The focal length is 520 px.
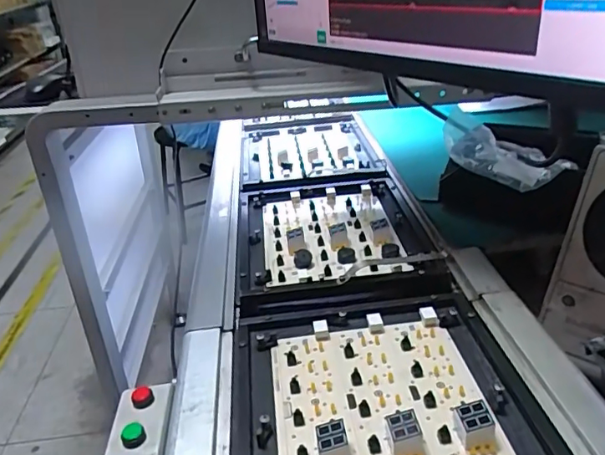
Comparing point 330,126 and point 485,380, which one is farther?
point 330,126

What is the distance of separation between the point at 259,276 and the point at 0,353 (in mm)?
1499

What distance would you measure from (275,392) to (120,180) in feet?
3.15

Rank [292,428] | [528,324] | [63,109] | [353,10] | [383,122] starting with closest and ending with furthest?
[292,428]
[528,324]
[353,10]
[63,109]
[383,122]

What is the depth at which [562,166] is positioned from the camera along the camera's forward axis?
1.965 ft

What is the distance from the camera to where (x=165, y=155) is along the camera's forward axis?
2152 millimetres

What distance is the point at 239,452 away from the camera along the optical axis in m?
0.38

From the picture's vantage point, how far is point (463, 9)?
0.43m

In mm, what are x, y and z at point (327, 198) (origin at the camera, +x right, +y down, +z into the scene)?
(37, -43, 771)

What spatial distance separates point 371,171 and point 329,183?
0.234 feet

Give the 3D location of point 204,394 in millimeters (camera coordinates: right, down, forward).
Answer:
(-81, 137, 429)

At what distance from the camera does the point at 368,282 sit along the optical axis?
569 millimetres

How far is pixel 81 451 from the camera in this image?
4.308 ft

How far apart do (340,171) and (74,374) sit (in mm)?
1107

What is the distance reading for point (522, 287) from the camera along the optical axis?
2.172 feet

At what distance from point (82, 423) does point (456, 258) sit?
120.0cm

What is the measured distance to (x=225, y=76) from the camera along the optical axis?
816 millimetres

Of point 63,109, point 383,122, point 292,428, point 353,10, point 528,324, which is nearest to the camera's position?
point 292,428

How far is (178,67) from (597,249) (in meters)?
0.63

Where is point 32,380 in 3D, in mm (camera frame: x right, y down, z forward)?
(-786, 446, 1512)

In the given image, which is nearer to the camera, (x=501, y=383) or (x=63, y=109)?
(x=501, y=383)

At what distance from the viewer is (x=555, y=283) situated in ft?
1.69

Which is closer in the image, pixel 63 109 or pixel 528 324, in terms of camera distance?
pixel 528 324
